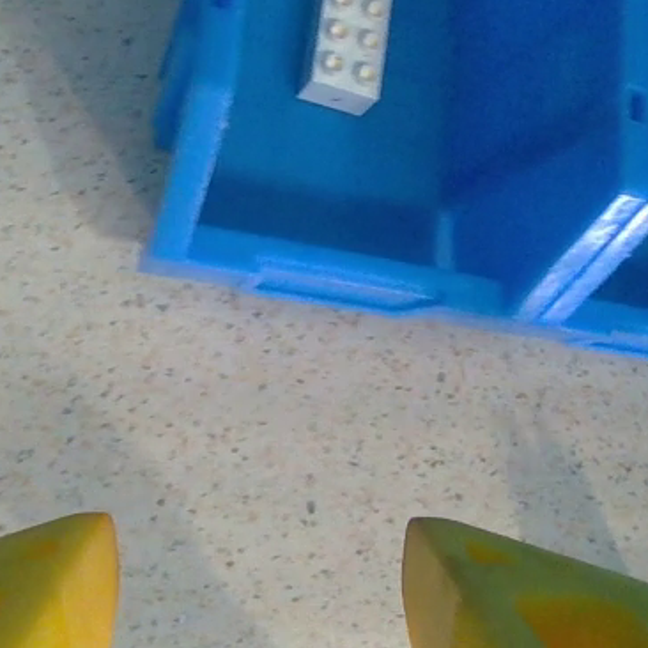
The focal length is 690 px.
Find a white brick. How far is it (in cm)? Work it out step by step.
Position in the image: (346, 30)
Edges: (317, 28), (386, 43)
Size in the image = sqrt((386 - 317)**2 + (43 - 28)**2) = 71 px
Physical size ~ 3.2 cm
Distance = focal length * physical size / size in the image = 690 * 3.2 / 71 = 31.1 cm
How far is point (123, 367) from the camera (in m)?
0.280
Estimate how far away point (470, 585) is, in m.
0.069
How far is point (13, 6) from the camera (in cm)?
28.8
